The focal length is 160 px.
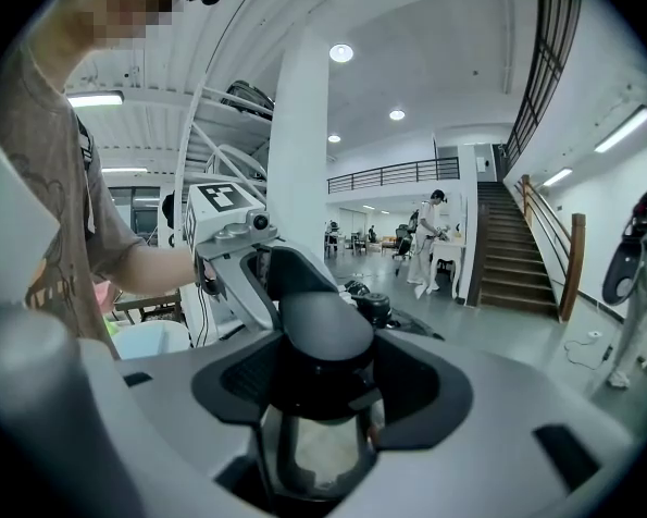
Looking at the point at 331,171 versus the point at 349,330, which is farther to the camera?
the point at 331,171

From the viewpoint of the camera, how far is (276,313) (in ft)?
0.383

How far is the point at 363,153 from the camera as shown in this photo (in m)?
6.233

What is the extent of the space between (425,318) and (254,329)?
1993 millimetres

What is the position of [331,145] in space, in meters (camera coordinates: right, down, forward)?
(0.321, -5.119, 6.419)

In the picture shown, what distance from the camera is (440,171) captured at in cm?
469.4

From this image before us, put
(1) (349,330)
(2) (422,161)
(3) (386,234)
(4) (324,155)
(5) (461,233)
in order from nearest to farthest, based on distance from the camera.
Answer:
(1) (349,330) → (4) (324,155) → (5) (461,233) → (2) (422,161) → (3) (386,234)

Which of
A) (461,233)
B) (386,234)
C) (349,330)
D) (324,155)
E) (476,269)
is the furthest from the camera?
(386,234)

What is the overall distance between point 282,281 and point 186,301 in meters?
0.793

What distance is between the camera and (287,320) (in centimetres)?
10.7

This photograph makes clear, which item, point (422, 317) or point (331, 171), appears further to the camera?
point (331, 171)

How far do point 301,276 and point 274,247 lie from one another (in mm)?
46

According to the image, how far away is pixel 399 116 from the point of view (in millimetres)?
4195

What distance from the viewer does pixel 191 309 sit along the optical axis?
69.3cm

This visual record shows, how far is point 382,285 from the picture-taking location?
2658 millimetres

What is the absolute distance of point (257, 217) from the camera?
0.567 ft

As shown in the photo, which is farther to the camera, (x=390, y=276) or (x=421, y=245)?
(x=390, y=276)

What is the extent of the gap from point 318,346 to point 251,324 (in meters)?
0.055

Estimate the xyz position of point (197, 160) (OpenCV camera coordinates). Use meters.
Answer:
(-1.241, -0.937, 1.211)

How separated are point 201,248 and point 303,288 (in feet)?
0.370

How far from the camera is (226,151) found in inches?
30.35

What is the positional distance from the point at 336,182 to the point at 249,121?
700.7 centimetres

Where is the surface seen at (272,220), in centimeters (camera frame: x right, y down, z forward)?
(-26.6, -19.9, 81.7)
